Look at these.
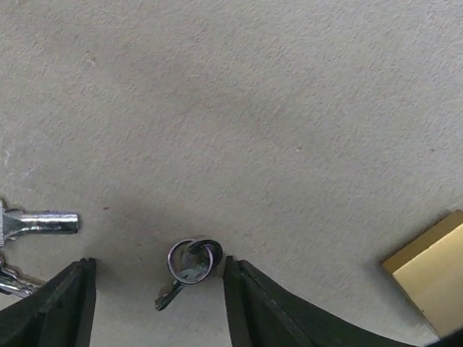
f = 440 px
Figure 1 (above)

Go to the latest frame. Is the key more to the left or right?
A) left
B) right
A) left
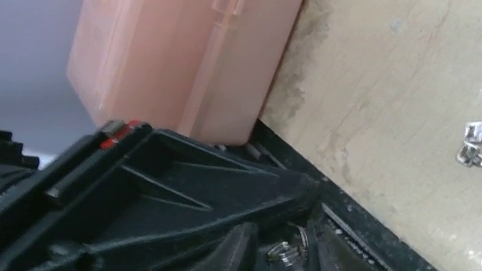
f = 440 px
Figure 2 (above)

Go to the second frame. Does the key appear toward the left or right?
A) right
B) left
A) right
